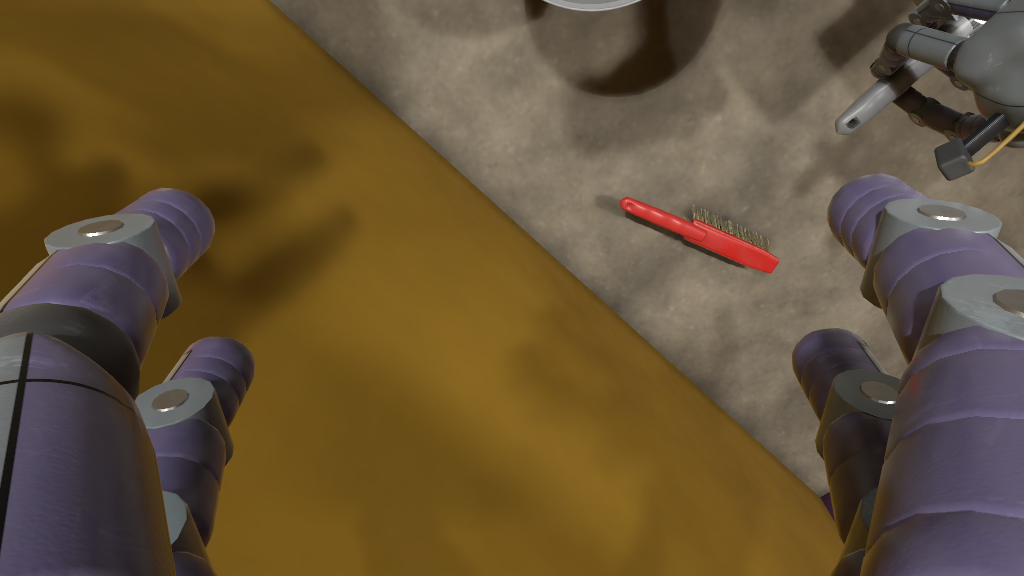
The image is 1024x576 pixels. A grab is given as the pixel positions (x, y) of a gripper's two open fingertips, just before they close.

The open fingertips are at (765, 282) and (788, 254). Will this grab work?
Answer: No

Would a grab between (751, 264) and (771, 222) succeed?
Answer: No

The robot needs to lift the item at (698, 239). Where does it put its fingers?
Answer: [[687, 243], [706, 213]]

